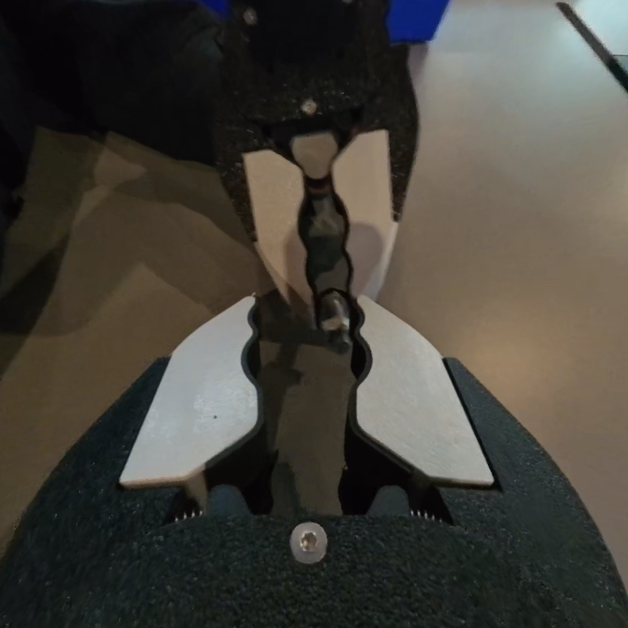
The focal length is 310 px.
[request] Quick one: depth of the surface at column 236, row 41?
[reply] 14 cm
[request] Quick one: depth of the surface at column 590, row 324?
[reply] 21 cm
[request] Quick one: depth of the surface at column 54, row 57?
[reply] 22 cm
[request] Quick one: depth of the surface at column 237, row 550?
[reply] 5 cm
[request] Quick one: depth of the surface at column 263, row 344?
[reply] 18 cm
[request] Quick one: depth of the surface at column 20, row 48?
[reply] 21 cm
